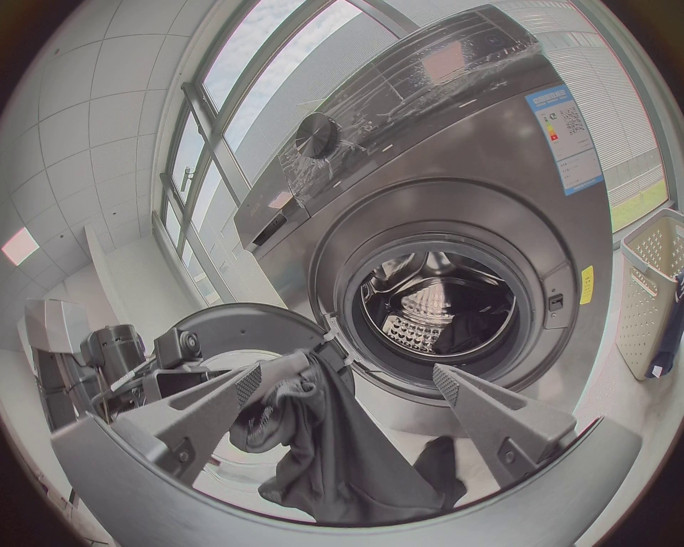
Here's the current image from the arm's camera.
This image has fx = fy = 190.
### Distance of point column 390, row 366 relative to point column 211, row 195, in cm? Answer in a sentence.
Going straight from point column 211, row 195 to point column 390, row 366 covers 216.2 centimetres.

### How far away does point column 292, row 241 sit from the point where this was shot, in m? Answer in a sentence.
The camera is separated from point column 292, row 241 by 0.312 metres.

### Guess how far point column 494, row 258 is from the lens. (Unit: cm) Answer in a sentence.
Point column 494, row 258 has a depth from the camera of 17.9 centimetres.

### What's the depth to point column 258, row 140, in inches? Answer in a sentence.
Relative to the camera, point column 258, row 140 sits at a depth of 42.8 inches.

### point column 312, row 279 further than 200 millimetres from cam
yes

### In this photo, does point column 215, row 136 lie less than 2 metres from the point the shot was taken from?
yes

